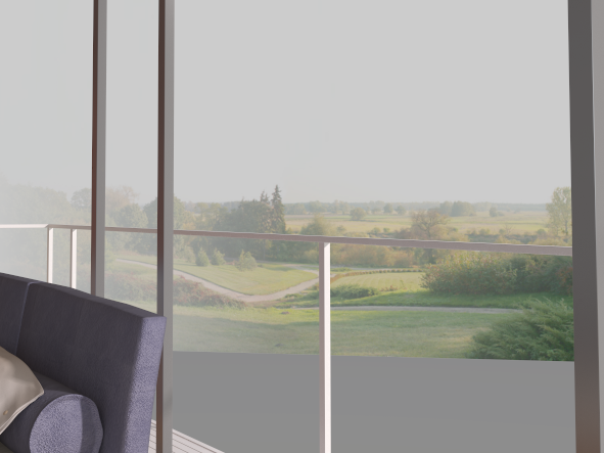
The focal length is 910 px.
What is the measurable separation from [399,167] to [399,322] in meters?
3.73

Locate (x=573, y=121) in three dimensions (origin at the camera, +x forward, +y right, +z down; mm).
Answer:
(1621, 473, -185)

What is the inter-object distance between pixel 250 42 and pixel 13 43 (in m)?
6.24

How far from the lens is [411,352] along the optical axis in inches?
875

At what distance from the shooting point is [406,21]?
72.4 ft

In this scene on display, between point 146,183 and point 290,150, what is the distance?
3.73m

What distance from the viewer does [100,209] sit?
3402 millimetres

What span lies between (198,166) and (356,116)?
409 centimetres

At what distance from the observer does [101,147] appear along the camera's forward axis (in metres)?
3.40

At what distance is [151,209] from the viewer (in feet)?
74.2

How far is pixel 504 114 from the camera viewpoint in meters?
21.9

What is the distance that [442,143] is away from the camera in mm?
22063

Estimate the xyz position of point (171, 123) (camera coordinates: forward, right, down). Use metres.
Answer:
(3.02, -0.44, -0.35)

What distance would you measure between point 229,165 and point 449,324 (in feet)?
21.4

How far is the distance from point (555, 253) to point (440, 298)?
19.8 m

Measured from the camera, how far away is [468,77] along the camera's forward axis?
22.0 m

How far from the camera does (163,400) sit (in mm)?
3022

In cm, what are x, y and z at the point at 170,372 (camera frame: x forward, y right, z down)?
(303, -44, 49)
